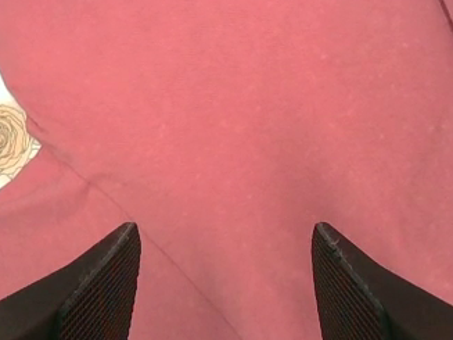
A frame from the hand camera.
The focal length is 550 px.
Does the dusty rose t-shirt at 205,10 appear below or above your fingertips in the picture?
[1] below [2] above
2
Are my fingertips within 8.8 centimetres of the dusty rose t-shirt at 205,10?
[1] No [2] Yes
1
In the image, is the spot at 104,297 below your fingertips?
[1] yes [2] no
1
